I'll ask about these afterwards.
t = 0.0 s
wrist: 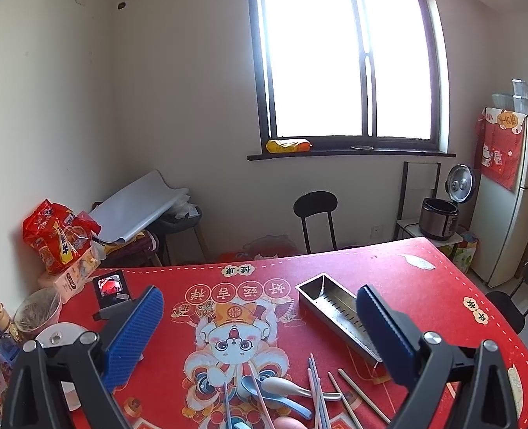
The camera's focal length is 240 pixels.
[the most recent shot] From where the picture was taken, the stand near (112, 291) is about forty-seven centimetres away.
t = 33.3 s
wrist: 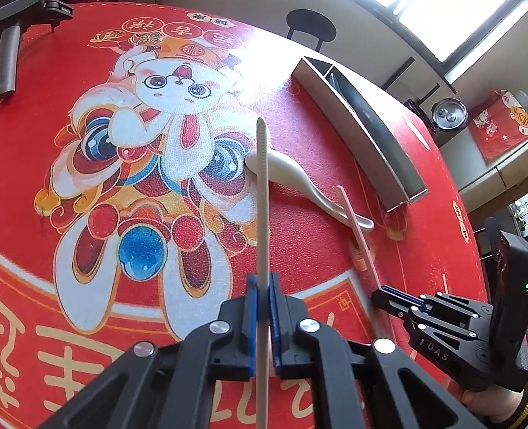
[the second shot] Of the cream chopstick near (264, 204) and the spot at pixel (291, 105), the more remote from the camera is the spot at pixel (291, 105).
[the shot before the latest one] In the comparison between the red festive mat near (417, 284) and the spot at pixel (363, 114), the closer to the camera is the red festive mat near (417, 284).
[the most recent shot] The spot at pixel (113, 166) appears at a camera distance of seventeen centimetres.
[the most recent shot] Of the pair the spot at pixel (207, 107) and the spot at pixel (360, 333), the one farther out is the spot at pixel (207, 107).
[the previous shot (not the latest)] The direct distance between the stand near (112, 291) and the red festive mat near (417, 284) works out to eighty-one centimetres.
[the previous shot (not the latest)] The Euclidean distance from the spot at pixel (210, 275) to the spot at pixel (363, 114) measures one hundred thirty-eight centimetres.
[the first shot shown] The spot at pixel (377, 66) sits one hundred twenty-nine centimetres from the camera.
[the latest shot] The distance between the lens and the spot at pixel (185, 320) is fourteen centimetres.
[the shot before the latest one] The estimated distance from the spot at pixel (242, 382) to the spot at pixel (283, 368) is nine centimetres.
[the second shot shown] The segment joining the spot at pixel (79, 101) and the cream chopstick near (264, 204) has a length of twenty-three centimetres.
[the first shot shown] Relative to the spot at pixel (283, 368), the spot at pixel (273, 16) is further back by seventy centimetres.
